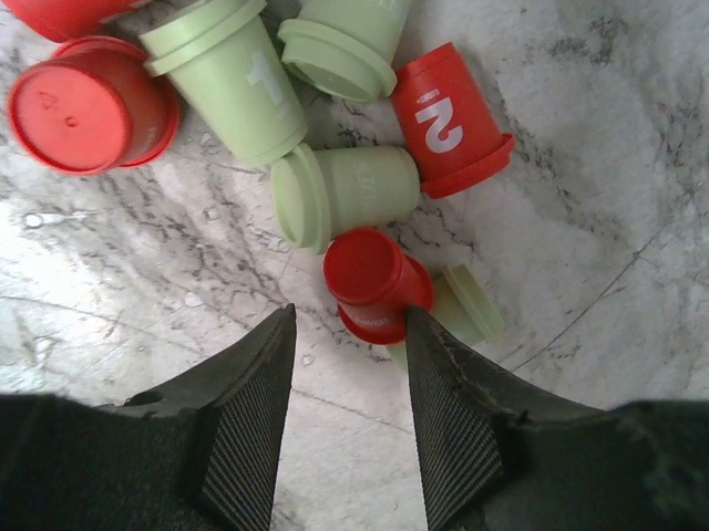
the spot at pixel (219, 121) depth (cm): 11.9
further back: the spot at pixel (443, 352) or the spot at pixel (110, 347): spot at pixel (110, 347)
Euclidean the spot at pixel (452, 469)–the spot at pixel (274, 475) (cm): 5.3
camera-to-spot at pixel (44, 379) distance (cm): 16.3
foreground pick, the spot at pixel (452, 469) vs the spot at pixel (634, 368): spot at pixel (452, 469)
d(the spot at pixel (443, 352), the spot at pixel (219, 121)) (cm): 8.5
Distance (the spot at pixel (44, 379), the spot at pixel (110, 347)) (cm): 2.7
